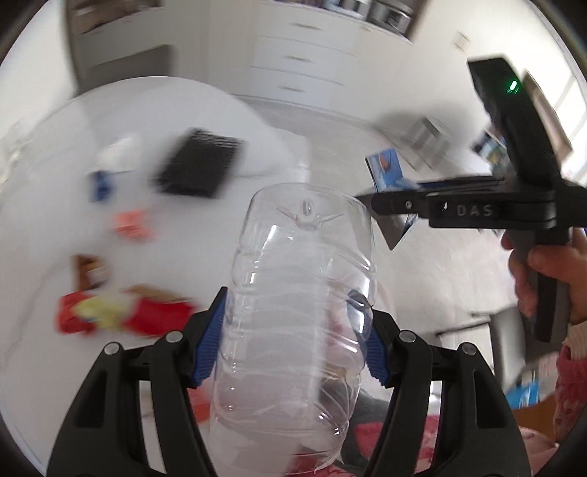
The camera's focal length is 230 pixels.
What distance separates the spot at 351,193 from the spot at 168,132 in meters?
1.25 meters
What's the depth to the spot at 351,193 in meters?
1.43 meters
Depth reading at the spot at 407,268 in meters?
1.23 meters
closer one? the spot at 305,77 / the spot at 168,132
The spot at 168,132
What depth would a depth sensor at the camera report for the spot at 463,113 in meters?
1.47 meters
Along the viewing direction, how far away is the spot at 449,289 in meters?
1.23 meters
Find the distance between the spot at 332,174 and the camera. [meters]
1.47 meters
